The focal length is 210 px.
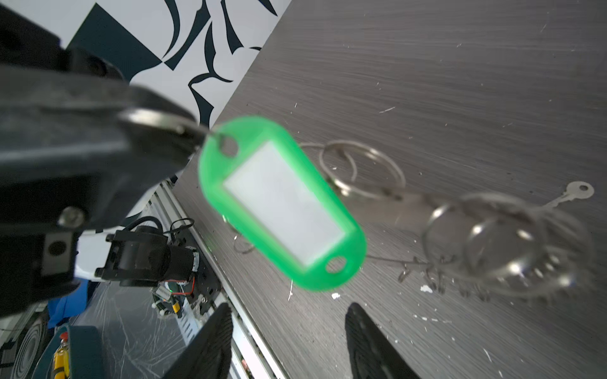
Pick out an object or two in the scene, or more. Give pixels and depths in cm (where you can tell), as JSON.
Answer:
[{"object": "small silvery key", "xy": [573, 193]}, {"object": "keyring", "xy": [512, 249]}, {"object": "grey table", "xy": [427, 65], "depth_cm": 32.3}, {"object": "green tag", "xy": [282, 203], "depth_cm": 4.8}]

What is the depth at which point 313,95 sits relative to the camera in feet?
1.41

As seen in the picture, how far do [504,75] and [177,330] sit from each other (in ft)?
2.07

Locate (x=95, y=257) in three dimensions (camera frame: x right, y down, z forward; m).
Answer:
(-0.280, 0.088, 0.305)

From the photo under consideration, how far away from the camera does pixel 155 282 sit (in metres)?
0.35

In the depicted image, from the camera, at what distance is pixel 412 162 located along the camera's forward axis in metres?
0.29

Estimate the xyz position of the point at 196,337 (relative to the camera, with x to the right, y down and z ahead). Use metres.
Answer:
(-0.030, 0.044, 0.069)

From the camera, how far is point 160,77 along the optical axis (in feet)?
1.75

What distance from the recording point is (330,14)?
0.49m

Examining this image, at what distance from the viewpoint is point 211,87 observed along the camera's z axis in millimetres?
617

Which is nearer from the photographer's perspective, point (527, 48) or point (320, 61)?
point (527, 48)

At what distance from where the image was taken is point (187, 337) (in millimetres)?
385

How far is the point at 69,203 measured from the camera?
0.242 feet

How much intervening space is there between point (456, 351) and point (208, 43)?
0.74 metres

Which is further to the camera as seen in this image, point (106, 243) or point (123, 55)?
point (123, 55)

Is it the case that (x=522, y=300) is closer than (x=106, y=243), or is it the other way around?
(x=522, y=300)

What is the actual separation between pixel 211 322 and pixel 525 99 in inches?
14.77

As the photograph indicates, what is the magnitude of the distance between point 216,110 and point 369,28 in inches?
18.01
